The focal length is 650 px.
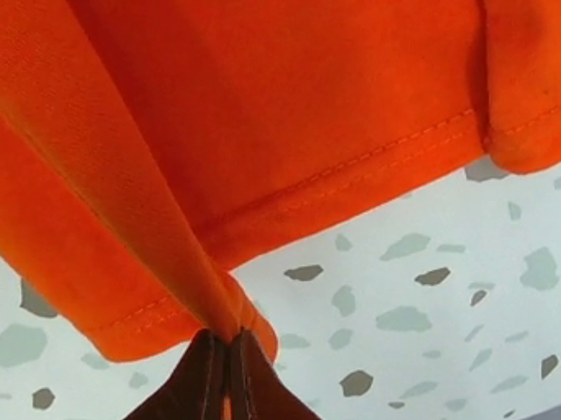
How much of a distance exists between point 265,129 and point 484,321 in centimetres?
13.6

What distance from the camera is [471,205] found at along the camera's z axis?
0.21m

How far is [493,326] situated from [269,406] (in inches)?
7.41

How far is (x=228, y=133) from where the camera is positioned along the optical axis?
171mm

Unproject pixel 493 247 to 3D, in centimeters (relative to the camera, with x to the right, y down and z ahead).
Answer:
(7.3, 1.3, 22.9)

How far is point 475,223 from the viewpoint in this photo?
219 mm

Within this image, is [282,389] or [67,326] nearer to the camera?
[282,389]

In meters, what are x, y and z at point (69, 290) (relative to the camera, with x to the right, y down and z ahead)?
(-0.058, 0.022, 0.172)

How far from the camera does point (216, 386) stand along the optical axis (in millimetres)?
104

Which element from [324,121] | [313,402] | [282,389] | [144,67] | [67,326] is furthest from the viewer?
[313,402]

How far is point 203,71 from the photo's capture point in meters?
0.16

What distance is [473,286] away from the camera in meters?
0.24

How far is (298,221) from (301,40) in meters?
0.05

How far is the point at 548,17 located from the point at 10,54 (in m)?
0.12

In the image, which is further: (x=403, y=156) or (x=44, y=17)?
(x=403, y=156)

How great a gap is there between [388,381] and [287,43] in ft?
0.55

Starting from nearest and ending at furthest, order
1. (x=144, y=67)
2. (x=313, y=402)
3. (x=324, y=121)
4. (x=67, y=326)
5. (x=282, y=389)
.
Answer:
1. (x=282, y=389)
2. (x=144, y=67)
3. (x=324, y=121)
4. (x=67, y=326)
5. (x=313, y=402)

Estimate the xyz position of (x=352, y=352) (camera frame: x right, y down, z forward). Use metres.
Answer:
(0.028, 0.056, 0.253)

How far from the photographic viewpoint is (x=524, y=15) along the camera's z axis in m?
0.16

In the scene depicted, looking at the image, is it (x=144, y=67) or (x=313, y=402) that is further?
(x=313, y=402)

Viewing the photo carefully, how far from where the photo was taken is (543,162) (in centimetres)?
18.6

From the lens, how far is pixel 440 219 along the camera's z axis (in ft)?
0.70

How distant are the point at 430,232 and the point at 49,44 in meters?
0.14
